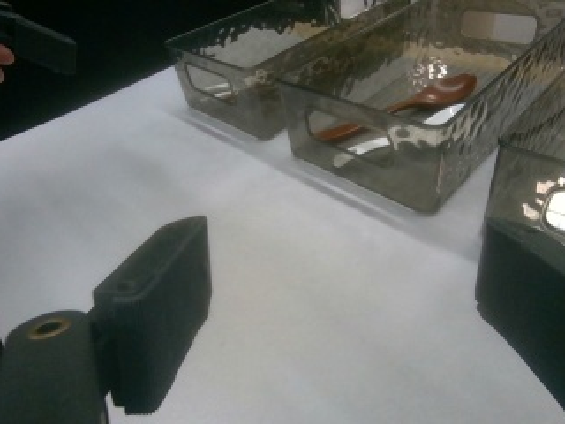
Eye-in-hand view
Can you tell how far the brown spoon @ column 428, row 94 is from the camera? Roughly is fine. Reply in plain English. Around 37 cm.
Can you tell how far the point at column 426, row 384 is from the camera? Roughly is fine. Reply in plain English. Around 19 cm.
Can you tell how far the point at column 440, row 53 is from the camera? Roughly is fine. Reply in plain English. Around 45 cm.
Can you tell how far the point at column 180, row 129 is from the camera? Roughly is fine. Reply in plain English. Around 44 cm.
Can you tell how far the point at column 384, row 90 is from the camera? Roughly is fine. Reply in plain English. Around 42 cm.
Can you tell how far the point at column 55, row 138 is from the camera? Roughly is fine. Reply in plain English. Around 47 cm.
Calculate the distance from the brown spoon @ column 428, row 94 to the point at column 384, row 90. Roughly is fine. Reply in plain English. Looks like 6 cm.
How far from the point at column 180, row 129 is the point at column 532, row 32? Roughly is fine. Reply in plain English. Roughly 39 cm.
